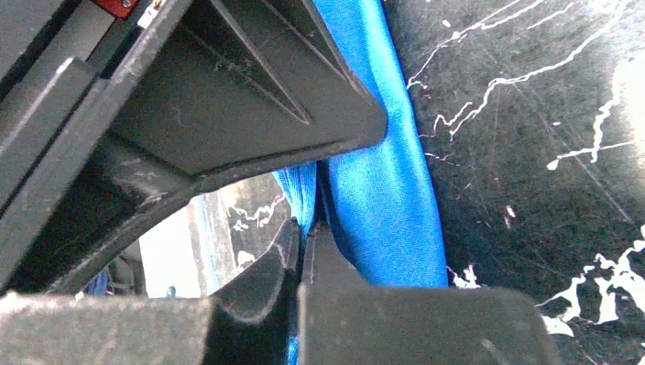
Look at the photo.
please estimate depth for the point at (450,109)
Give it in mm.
From the viewpoint of this photo, the point at (450,109) is 124 mm away.
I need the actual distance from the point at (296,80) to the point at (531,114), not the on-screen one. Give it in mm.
The segment joining the point at (296,80) and the point at (531,114) has a length of 64 mm.
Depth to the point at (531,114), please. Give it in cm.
The point at (531,114) sits 10.2 cm from the camera.
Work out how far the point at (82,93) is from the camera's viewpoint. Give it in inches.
The camera is separated from the point at (82,93) by 2.6 in.
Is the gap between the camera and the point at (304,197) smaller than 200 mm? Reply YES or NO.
YES
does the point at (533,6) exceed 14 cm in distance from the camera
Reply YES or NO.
NO
